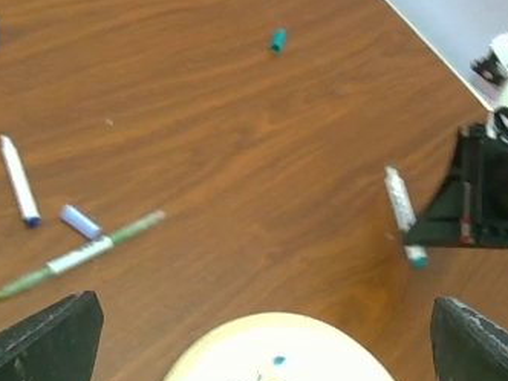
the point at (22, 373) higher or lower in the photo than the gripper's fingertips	Lower
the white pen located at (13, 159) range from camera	18 inches
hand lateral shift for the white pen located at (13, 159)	Left: 8 inches
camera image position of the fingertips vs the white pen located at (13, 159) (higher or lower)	Lower
